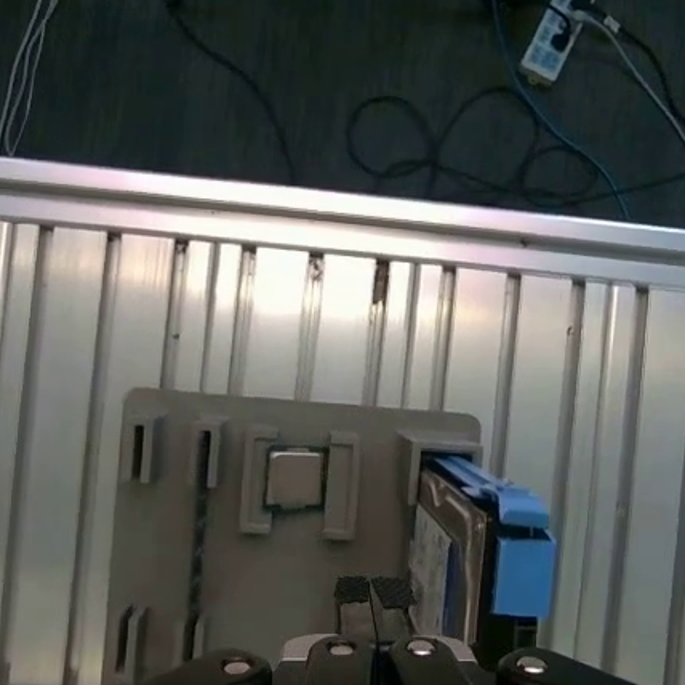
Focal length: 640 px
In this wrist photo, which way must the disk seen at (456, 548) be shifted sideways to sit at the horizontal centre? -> left
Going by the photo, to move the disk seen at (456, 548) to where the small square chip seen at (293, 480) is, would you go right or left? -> left
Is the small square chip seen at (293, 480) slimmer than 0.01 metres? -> no
